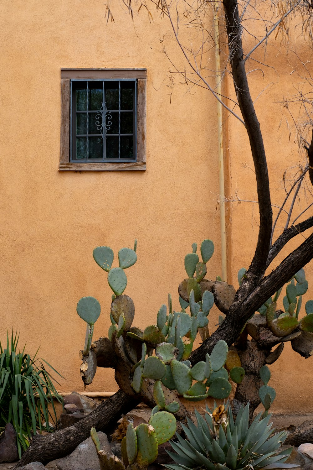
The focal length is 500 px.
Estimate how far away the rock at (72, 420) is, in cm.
448.4
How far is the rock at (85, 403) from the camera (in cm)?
493.0
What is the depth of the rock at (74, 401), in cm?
491.0
